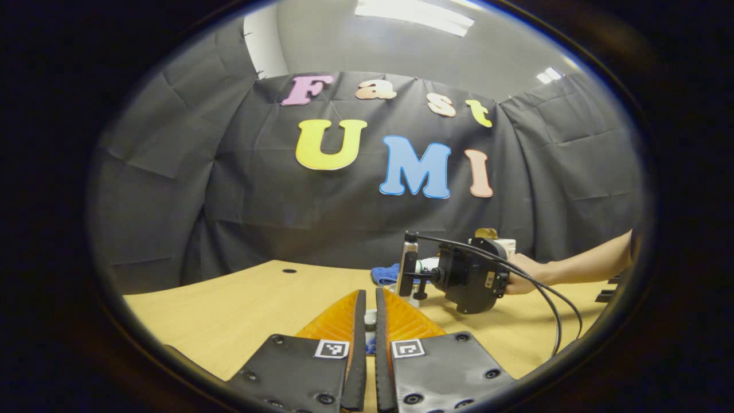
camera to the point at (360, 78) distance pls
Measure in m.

0.913m

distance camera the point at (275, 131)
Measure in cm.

76.7cm

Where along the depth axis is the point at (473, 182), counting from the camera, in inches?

34.2in

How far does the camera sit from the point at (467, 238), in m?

0.826m

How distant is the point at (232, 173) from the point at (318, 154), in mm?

446mm

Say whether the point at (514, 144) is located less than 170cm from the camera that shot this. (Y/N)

Y

